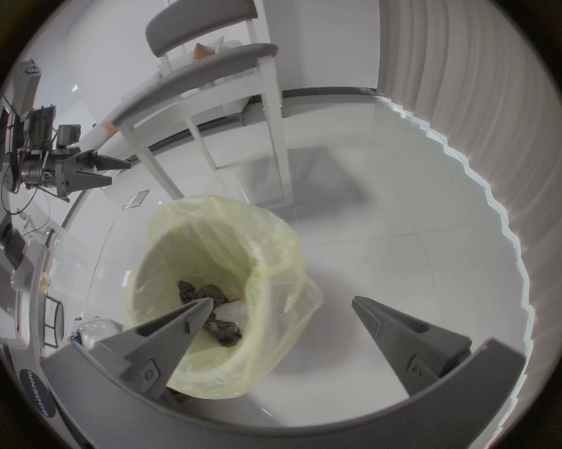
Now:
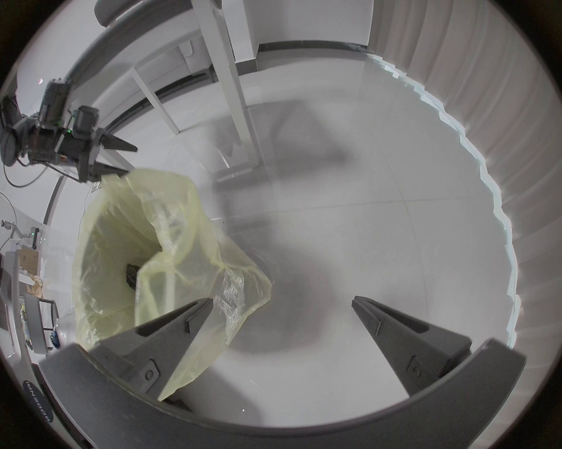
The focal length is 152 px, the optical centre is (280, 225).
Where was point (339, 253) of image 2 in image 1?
[365, 280]
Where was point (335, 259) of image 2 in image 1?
[361, 285]
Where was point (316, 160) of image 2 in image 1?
[341, 201]
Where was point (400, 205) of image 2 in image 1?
[414, 236]
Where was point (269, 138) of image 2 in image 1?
[299, 181]
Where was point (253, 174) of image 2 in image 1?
[288, 212]
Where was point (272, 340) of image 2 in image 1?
[305, 358]
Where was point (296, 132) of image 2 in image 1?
[322, 176]
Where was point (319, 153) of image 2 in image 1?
[343, 195]
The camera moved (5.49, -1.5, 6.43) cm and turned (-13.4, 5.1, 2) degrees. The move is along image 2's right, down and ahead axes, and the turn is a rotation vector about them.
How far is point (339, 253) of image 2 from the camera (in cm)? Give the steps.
Same point in image 1: (365, 280)
Lens distortion: too large to triangulate
Depth ≈ 32.4 cm
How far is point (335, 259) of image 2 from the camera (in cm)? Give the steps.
Same point in image 1: (361, 285)
Lens distortion: too large to triangulate
Depth ≈ 32.0 cm
